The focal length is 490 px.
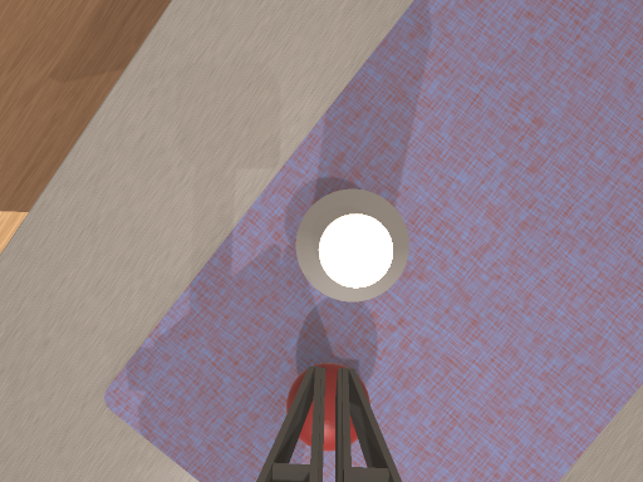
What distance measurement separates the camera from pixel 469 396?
35.9 cm

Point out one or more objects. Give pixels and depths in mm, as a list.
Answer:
- bottle (352, 245): 199 mm

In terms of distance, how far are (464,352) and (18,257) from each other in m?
0.338

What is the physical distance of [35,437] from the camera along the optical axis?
1.227 feet

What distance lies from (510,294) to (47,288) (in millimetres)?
342

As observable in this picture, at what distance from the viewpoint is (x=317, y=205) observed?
0.799 ft

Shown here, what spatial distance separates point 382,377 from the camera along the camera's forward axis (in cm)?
36.1

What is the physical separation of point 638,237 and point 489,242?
10.5cm

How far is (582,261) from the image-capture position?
35.3 cm

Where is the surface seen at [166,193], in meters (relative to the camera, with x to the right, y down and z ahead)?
(-0.115, -0.035, 0.364)

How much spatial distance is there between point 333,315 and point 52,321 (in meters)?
0.211

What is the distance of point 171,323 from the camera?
365mm

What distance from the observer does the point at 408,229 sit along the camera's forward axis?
1.170 ft

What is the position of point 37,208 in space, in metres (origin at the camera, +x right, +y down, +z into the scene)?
(-0.212, -0.024, 0.368)

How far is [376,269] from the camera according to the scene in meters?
0.199
